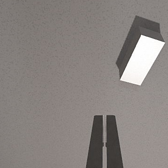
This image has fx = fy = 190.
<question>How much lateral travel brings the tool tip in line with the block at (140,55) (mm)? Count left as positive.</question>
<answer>-42</answer>
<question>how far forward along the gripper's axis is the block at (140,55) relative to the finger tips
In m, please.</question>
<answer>0.095</answer>
